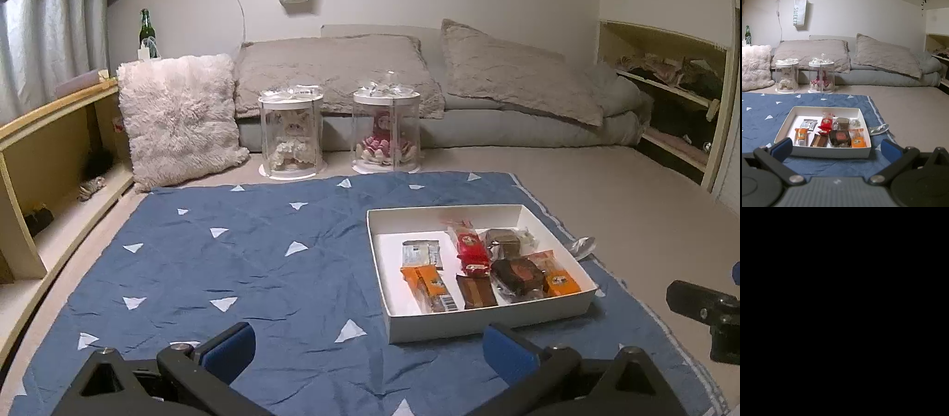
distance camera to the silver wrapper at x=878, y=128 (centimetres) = 57.7
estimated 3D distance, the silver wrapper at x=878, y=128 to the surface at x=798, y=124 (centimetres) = 35.5
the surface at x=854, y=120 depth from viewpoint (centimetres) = 60.6
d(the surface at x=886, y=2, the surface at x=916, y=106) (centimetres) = 125.2
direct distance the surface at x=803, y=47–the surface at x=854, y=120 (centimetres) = 94.8
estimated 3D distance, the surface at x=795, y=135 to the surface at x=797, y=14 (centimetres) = 120.4
